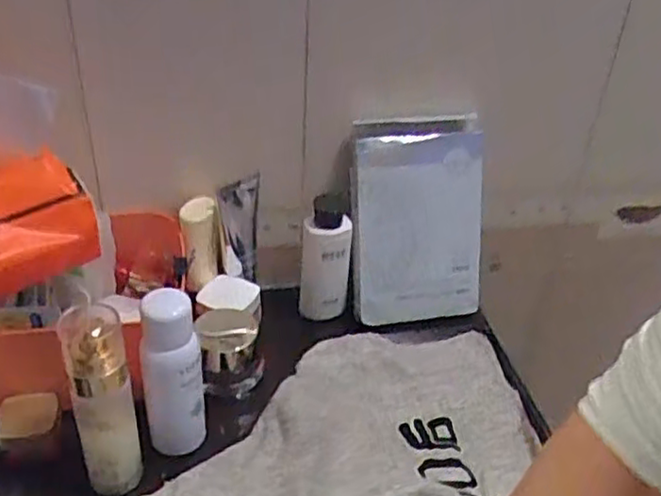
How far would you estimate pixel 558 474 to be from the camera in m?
0.362

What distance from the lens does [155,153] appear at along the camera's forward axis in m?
0.579

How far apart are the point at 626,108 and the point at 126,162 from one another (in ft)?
1.633

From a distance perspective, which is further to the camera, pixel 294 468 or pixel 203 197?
pixel 203 197

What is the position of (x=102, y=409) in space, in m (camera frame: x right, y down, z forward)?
(-0.154, 0.109, 0.465)

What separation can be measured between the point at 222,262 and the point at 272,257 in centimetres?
5.5

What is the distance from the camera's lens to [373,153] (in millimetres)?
635

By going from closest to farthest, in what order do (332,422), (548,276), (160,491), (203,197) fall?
(160,491), (332,422), (203,197), (548,276)

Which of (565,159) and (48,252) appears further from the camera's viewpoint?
(565,159)

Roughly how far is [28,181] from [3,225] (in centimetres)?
3.7

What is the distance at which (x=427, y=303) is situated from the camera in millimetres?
692

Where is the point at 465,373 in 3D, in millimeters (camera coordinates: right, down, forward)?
(125, 116, 635)

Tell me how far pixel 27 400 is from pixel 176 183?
225 millimetres

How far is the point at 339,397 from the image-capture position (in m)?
0.580

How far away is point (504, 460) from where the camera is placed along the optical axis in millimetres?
560

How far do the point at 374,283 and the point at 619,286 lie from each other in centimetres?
34.4

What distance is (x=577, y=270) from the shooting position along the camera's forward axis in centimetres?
82.1

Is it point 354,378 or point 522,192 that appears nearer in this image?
point 354,378

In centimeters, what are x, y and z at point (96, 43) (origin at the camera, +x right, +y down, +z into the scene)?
(-13.7, -11.9, 40.2)

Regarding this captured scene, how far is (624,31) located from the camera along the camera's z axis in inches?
25.42

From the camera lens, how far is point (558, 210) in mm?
759

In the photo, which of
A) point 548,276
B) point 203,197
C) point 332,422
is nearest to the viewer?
point 332,422

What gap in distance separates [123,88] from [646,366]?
36.3cm
